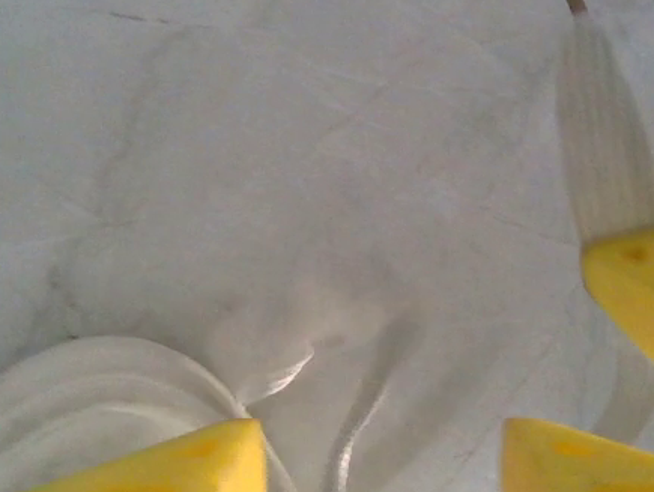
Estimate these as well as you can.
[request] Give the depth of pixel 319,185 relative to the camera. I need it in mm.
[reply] 210 millimeters.
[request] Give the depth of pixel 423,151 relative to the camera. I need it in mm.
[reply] 222 millimeters.
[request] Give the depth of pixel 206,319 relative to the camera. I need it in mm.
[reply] 196 millimeters.
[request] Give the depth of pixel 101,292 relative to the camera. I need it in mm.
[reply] 188 millimeters.
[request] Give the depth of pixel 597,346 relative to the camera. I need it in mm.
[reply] 237 millimeters.
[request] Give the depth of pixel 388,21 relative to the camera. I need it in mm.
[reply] 223 millimeters.
